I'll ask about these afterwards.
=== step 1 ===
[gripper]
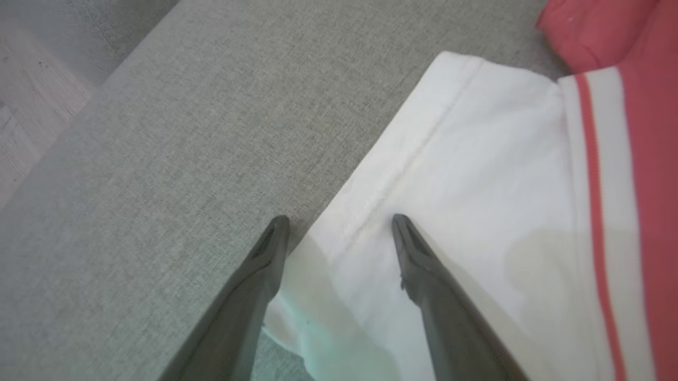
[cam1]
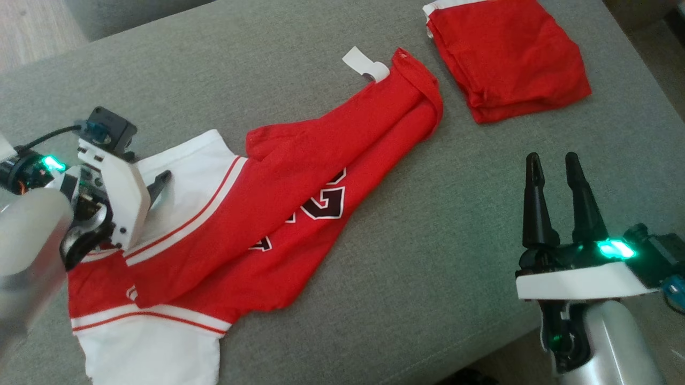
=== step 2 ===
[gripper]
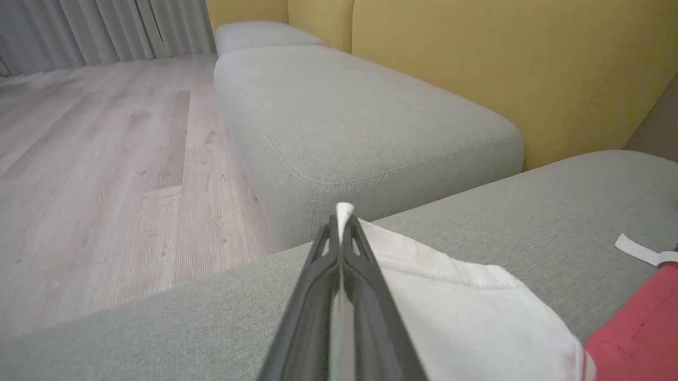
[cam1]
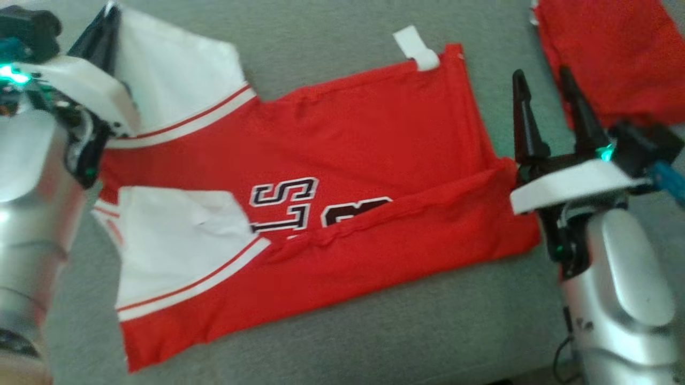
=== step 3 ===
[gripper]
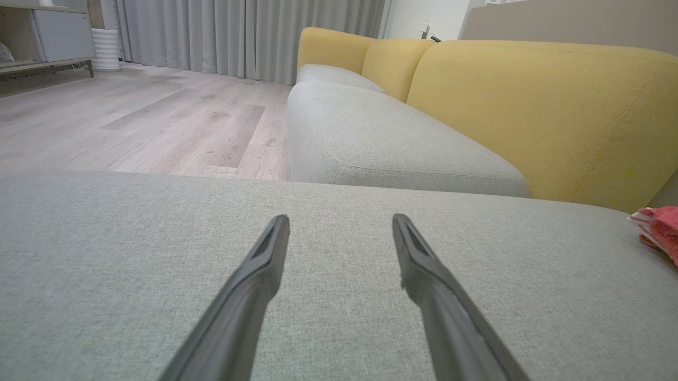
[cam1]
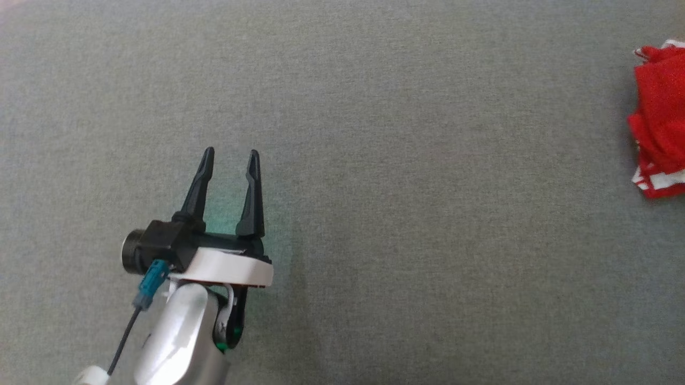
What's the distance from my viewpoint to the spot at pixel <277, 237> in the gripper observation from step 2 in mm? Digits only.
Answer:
493
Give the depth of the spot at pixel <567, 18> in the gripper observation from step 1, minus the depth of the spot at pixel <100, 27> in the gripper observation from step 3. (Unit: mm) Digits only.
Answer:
-2111
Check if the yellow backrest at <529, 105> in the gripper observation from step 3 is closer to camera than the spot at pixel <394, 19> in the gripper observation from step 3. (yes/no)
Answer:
yes
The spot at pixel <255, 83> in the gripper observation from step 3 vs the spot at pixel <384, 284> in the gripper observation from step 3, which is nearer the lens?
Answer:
spot at pixel <384, 284> in the gripper observation from step 3
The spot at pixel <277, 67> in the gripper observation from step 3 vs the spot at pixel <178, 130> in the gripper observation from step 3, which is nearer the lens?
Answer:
spot at pixel <178, 130> in the gripper observation from step 3
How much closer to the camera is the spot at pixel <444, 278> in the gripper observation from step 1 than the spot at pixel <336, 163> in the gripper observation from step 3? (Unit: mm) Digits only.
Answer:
458
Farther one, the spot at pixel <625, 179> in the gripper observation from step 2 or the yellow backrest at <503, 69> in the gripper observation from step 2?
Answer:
yellow backrest at <503, 69> in the gripper observation from step 2
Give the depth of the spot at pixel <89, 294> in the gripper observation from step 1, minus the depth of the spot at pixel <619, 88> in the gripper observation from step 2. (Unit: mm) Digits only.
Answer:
-345
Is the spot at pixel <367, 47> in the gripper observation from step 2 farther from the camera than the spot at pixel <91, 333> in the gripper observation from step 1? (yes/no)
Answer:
yes
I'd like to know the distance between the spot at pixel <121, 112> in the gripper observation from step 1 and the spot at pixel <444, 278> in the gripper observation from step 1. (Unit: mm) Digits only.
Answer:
187
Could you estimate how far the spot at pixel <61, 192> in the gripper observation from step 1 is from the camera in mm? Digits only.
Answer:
142
